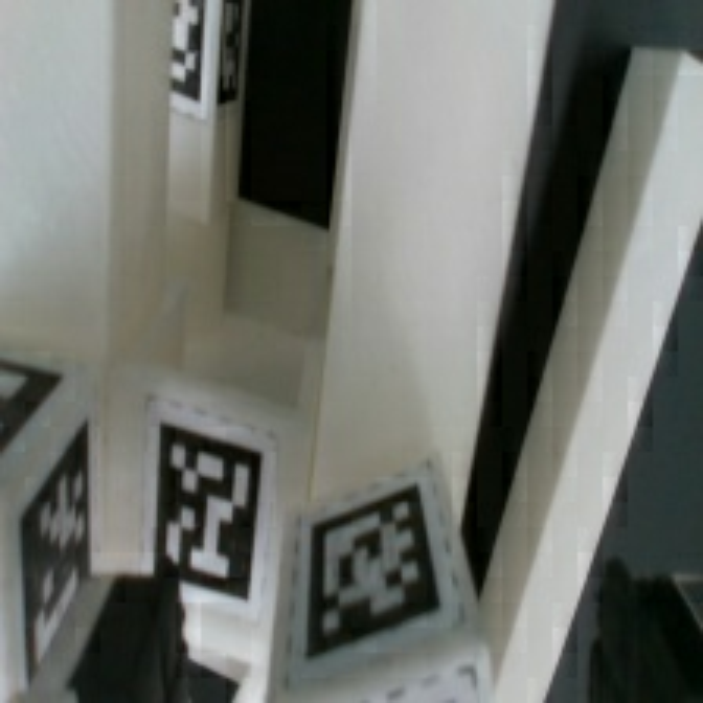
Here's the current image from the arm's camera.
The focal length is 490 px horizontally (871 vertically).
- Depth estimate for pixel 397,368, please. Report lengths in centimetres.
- 9.3 cm
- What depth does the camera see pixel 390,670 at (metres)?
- 0.063 m
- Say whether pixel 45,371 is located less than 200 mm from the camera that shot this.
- yes
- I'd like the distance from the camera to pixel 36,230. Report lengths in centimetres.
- 8.7 cm
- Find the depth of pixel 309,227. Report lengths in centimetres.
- 18.6 cm
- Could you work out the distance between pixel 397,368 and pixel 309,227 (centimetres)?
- 10.0 cm
